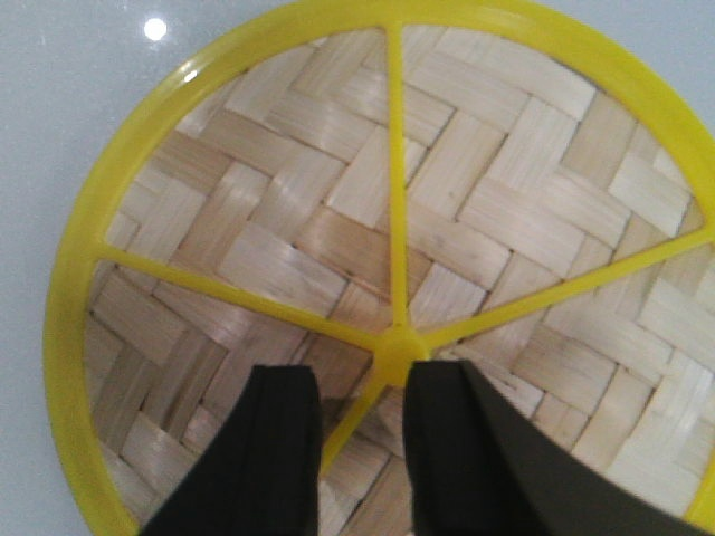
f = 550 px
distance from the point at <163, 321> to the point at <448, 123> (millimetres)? Estimated: 100 millimetres.
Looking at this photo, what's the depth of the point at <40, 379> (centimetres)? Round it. The camera is 19 centimetres from the point at <40, 379>.
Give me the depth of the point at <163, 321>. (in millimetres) It's about 160 millimetres away.
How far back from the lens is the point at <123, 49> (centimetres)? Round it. Around 19 centimetres.
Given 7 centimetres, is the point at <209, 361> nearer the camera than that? No
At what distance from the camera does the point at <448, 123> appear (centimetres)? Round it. Close to 16 centimetres.
